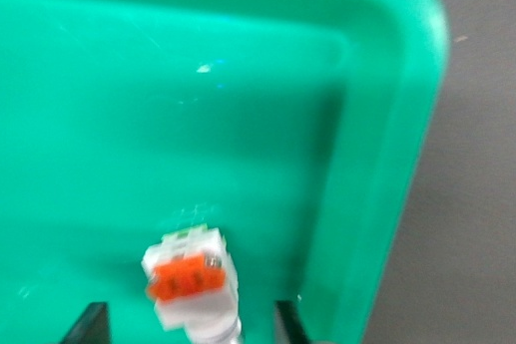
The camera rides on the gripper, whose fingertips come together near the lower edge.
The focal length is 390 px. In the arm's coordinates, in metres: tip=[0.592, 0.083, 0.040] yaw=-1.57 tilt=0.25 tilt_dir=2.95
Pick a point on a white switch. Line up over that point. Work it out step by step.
White switch: pixel (192, 289)
Going straight down, the gripper lands at: (195, 313)
Error right in the image ≈ -0.001 m
Error up in the image ≈ 0.014 m
Image right, in the arm's axes = (cos(yaw), sin(yaw)) = (cos(-1.57), sin(-1.57)) = (0.001, -1.000)
Image up, in the arm's axes = (-sin(yaw), cos(yaw)) = (1.000, 0.001)
Move = error right × image right + error up × image up = -0.001 × (0.001, -1.000) + 0.014 × (1.000, 0.001) = (0.014, 0.001) m
Goal = tip + move = (0.592, 0.083) + (0.014, 0.001) = (0.606, 0.084) m
Length of the move = √(0.014² + 0.001²) = 0.014 m
Lined up to begin with (within 0.02 m)? 0.014 < 0.02, so yes
